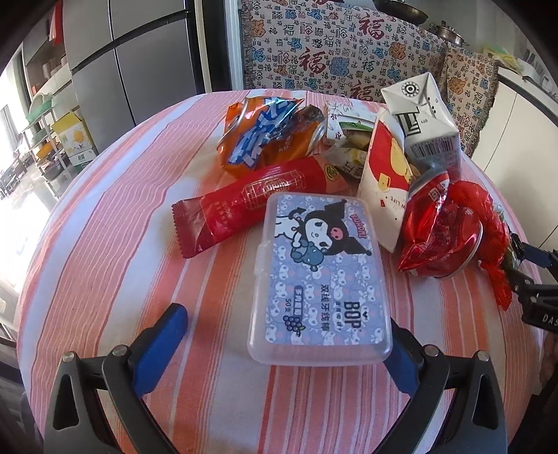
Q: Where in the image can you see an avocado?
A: I don't see the avocado anywhere in the frame.
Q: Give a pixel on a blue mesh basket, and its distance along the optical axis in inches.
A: I don't see the blue mesh basket anywhere in the frame.
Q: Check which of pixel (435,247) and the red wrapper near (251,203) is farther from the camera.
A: The red wrapper near (251,203)
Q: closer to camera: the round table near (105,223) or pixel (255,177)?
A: Pixel (255,177)
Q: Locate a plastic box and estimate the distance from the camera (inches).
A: (319,275), 3.3 in
